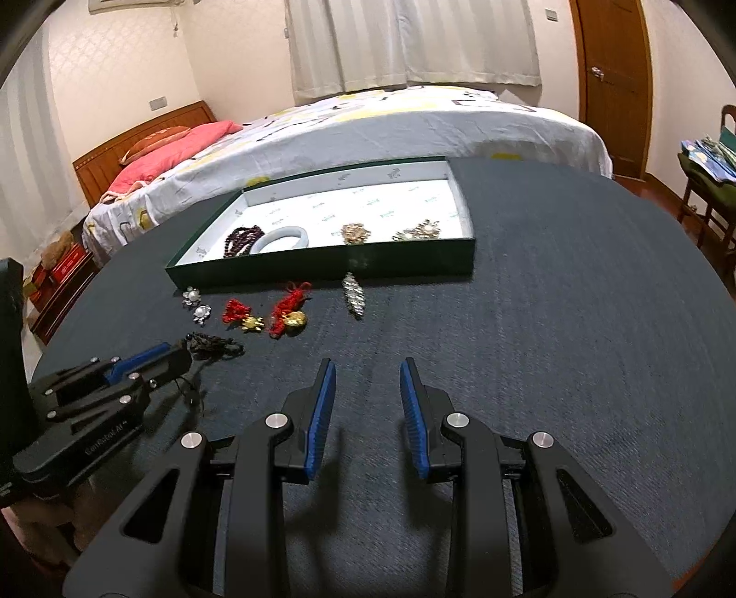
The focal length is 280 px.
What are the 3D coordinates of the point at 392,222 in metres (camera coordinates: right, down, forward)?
(0.026, -0.079, 0.298)

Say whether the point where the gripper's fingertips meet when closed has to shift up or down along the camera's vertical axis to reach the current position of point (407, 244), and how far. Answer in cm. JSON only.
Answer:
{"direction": "up", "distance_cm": 7.6}

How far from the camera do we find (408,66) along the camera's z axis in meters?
1.365

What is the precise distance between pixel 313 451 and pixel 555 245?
0.899 ft

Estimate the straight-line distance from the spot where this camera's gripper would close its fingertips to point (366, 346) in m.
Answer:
0.061

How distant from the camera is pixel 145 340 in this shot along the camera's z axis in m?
0.240

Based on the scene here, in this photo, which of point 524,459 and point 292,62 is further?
point 292,62

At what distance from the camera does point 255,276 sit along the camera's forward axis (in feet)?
0.842

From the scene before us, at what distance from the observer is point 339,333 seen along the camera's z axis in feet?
0.665

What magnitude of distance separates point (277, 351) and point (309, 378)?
3.9 cm

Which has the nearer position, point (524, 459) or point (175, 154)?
point (524, 459)

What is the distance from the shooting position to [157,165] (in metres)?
0.959

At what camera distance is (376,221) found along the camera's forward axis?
30.6 centimetres

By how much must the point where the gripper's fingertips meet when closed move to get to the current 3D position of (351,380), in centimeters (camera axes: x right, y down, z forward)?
(-1.1, 1.6, 4.3)

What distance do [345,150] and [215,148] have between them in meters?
0.858

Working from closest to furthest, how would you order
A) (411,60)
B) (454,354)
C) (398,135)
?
(454,354) < (398,135) < (411,60)

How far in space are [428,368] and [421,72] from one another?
1.930m

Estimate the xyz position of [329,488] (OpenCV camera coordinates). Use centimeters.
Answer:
(-2.0, 10.1, 12.3)

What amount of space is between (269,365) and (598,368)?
228 millimetres

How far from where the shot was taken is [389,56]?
130.4 centimetres

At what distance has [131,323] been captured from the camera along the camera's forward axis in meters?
0.272

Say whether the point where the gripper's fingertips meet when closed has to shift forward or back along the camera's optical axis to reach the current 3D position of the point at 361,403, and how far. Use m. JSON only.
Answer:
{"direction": "forward", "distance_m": 0.030}

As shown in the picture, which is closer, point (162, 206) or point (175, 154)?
point (162, 206)

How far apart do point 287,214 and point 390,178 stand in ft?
0.503

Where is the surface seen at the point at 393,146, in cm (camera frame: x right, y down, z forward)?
(5.4, -31.3, 53.4)

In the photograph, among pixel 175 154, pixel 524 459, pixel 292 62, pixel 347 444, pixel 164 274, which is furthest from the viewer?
pixel 292 62

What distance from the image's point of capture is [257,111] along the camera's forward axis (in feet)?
5.754
